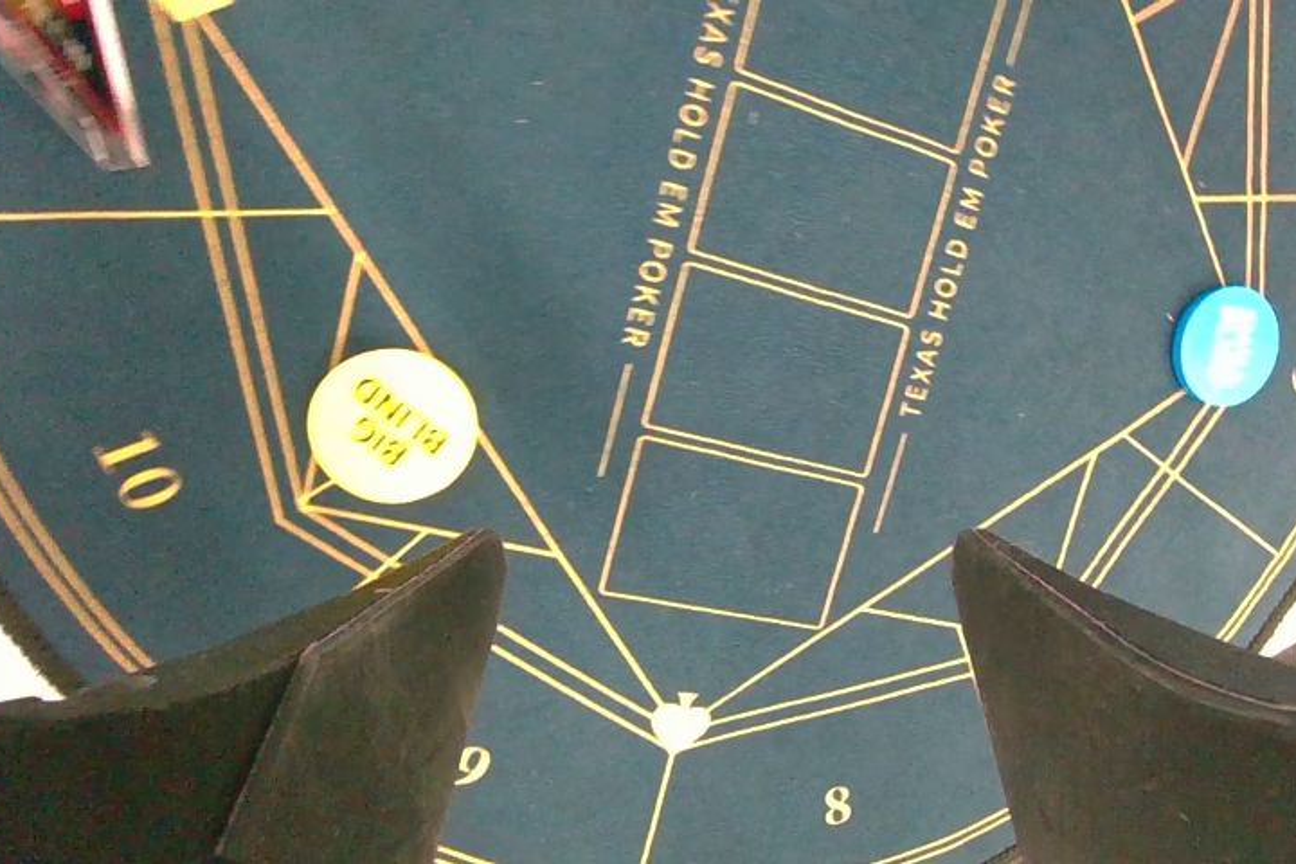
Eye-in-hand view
1. What's the actual width across the yellow disc at <393, 422>? Use centimeters. No need to be exact. Just the number.
5
2. Using depth, how far is the yellow disc at <393, 422> from the blue disc at <1230, 328>? Use centimeters. No need to be exact. Just the number.
33
3. For this image, determine the depth of the blue disc at <1230, 328>. Use centimeters. No need to be exact. Just the number.
32
